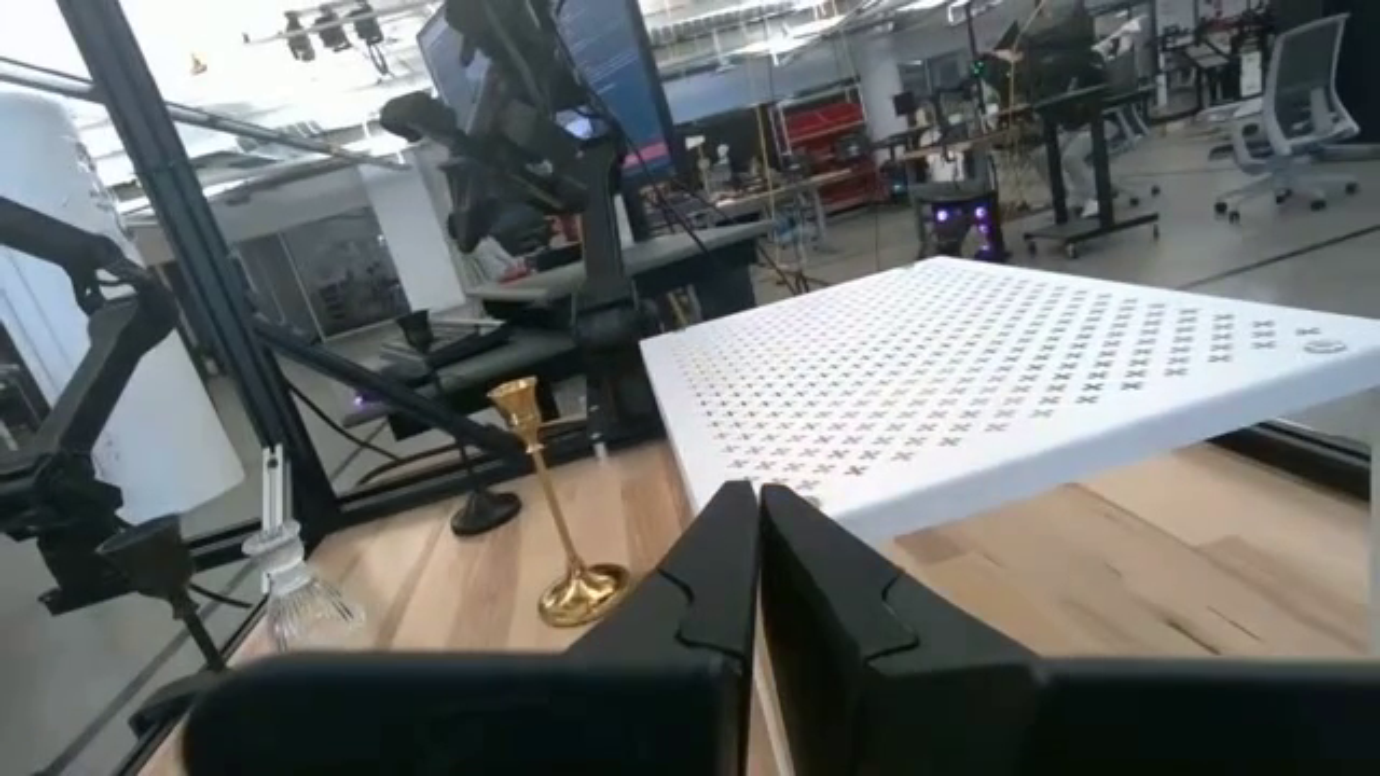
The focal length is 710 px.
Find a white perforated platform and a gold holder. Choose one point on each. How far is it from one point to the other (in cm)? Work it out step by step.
White perforated platform: pixel (932, 389), depth ≈ 27.3 cm
Gold holder: pixel (583, 596), depth ≈ 47.9 cm
Gap in the image plane ≈ 21.8 cm
Depth gap = 47.9 - 27.3 = 20.6 cm
Distance = sqrt(gap in the image plane^2 + depth gap^2) = sqrt(21.8^2 + 20.6^2) = 30.0 cm
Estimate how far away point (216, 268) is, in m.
0.669
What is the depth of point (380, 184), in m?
3.952
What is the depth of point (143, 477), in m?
3.505
